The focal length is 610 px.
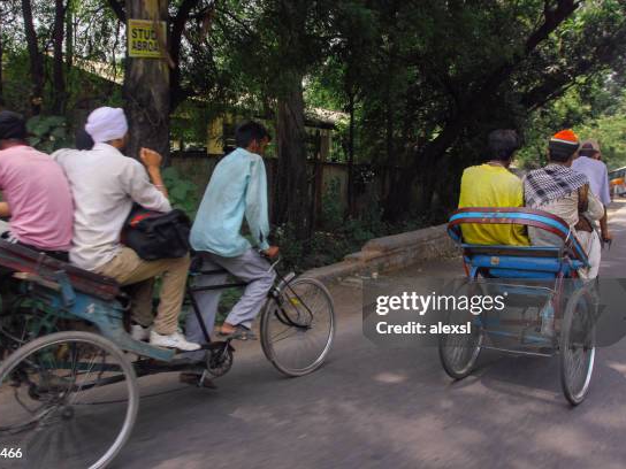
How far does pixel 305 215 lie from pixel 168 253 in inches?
259

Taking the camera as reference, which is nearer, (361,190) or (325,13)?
(325,13)

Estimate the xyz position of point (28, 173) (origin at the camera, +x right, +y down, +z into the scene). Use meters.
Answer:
(-1.46, -0.32, 3.08)

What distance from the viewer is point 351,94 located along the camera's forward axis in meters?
11.3

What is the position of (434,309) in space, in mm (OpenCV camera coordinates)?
(908, 564, 4553)

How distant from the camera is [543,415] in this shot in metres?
4.00

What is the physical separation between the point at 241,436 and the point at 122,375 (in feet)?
2.66

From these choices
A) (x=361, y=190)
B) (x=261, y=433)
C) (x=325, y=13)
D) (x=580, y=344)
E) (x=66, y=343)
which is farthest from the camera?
(x=361, y=190)

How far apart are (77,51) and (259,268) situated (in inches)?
345

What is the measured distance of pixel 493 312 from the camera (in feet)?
14.9

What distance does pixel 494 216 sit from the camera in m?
4.22

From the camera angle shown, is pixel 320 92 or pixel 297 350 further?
pixel 320 92

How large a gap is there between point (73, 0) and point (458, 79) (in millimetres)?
8369

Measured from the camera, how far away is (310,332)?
4778mm

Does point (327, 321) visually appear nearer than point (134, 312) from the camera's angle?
No

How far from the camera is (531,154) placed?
27.8 meters

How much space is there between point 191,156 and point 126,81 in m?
3.22

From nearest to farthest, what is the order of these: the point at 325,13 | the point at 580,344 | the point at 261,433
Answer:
the point at 261,433
the point at 580,344
the point at 325,13

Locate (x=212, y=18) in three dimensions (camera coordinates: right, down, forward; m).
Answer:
(-1.42, -3.04, 8.51)

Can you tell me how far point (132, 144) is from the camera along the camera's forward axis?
645 cm

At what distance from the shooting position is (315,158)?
12.4 metres

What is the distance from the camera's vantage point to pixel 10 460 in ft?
9.45

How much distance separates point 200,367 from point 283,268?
4.65 metres
